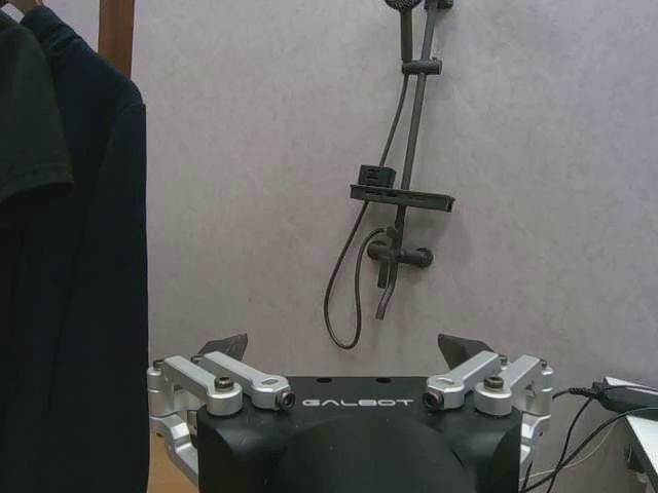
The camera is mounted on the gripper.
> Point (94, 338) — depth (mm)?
466 mm
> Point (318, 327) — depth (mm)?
1357 mm
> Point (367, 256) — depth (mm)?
1260 mm
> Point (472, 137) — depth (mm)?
1120 mm
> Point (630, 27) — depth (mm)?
957 mm
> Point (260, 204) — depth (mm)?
1427 mm
